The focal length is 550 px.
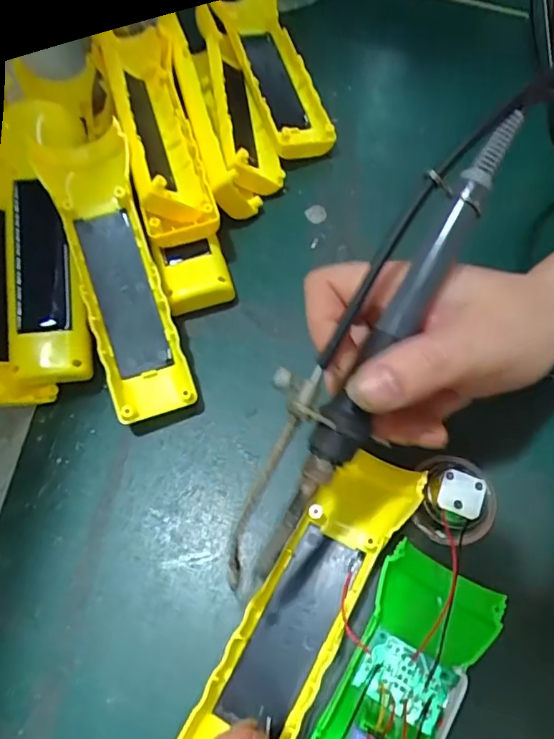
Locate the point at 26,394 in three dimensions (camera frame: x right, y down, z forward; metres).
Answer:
(-0.135, 0.014, 0.297)

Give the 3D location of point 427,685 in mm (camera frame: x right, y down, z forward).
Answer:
(61, 129, 226)

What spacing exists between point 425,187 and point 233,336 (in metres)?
0.155

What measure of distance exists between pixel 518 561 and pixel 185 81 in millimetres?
353

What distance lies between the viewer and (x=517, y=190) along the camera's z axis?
33.2cm

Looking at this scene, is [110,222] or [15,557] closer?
[15,557]

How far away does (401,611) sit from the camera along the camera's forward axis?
9.96 inches

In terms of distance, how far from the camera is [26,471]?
0.300 m

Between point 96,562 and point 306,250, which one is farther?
point 306,250

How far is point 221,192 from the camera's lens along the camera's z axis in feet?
1.098

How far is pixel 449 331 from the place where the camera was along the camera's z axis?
0.202 metres

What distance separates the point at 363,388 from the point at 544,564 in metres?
0.156

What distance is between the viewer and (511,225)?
360 mm

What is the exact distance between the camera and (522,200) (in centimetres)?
34.1

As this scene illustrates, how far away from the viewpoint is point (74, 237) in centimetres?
30.3

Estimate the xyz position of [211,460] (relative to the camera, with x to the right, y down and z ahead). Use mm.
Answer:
(-35, 49, 297)

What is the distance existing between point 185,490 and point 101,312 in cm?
10.9

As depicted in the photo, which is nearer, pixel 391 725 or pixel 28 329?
pixel 391 725

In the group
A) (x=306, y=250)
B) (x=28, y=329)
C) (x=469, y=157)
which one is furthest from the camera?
(x=306, y=250)

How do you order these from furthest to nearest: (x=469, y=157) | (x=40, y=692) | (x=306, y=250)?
(x=306, y=250)
(x=40, y=692)
(x=469, y=157)

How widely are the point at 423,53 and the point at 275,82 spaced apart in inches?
8.09

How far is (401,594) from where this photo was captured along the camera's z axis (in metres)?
0.258
